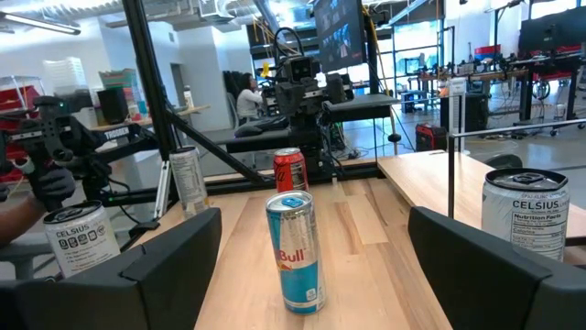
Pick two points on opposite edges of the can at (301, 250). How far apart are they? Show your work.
Real span ~ 5.1 cm
Endpoints: (273, 254), (319, 248)
Span in pixels = sqrt((319 - 273)**2 + (254 - 248)**2) = 46 px
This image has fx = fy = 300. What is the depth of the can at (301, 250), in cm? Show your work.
Depth = focal length * real span / span in pixels = 300 * 5.1 / 46 = 33.3 cm
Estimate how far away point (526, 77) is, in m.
3.948
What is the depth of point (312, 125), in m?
0.728
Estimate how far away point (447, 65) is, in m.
4.447
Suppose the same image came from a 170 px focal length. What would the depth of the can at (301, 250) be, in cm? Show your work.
Depth = focal length * real span / span in pixels = 170 * 5.1 / 46 = 18.8 cm
